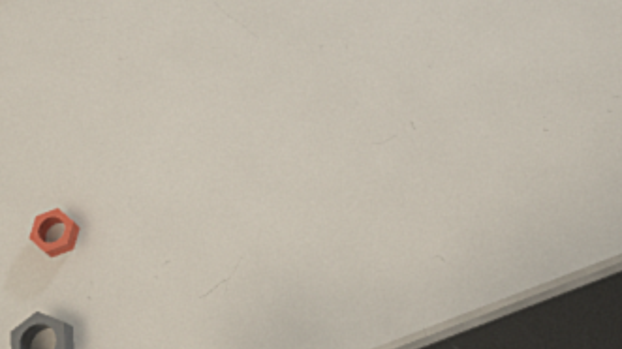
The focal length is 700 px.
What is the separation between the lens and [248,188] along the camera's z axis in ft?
0.745

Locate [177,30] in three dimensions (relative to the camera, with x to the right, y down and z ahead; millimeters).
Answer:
(-49, -52, 250)

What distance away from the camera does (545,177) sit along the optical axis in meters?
0.227

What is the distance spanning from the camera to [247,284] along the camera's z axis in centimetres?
21.5

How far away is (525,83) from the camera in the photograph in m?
0.239

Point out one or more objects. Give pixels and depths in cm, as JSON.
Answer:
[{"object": "nut", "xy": [29, 334], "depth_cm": 20.6}]

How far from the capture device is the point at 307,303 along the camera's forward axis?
0.213 meters

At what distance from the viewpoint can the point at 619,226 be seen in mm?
220

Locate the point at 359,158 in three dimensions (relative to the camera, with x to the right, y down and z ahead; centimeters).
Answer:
(1.6, -0.5, 23.0)

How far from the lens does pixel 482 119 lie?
23.5 cm

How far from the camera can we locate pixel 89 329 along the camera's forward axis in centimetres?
21.1
